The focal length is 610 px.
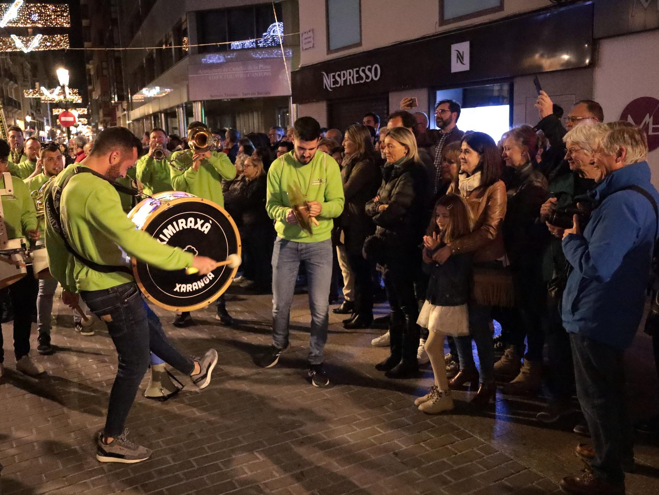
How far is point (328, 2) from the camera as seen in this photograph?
50.0 ft

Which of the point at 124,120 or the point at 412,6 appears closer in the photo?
the point at 412,6

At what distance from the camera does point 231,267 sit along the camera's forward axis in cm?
463

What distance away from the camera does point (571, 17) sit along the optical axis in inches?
343

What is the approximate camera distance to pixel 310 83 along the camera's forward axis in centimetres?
1649

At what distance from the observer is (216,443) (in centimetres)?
440

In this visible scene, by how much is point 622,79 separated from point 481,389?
18.6ft

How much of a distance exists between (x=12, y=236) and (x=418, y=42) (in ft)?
28.8

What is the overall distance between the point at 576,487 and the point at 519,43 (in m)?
7.76

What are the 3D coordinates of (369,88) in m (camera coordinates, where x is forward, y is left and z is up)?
(13.78, -0.90, 3.60)

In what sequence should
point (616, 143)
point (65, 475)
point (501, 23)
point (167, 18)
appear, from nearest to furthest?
1. point (616, 143)
2. point (65, 475)
3. point (501, 23)
4. point (167, 18)

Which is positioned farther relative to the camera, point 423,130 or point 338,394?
point 423,130

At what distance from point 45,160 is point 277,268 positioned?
3259 mm

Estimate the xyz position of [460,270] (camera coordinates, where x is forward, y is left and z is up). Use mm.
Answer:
(4727, -1010, -178)

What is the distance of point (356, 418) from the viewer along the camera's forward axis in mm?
4739

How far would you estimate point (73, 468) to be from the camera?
4112 mm

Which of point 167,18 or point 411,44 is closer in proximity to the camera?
point 411,44

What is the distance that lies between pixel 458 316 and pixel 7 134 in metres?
9.04

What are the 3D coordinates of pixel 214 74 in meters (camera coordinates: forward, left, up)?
(24.69, 4.70, 7.05)

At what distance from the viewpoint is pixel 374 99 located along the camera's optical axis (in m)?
13.9

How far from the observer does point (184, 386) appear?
17.8ft

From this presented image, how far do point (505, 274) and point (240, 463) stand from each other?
2.41 meters

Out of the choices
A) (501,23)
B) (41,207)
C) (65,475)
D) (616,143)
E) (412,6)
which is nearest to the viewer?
(616,143)
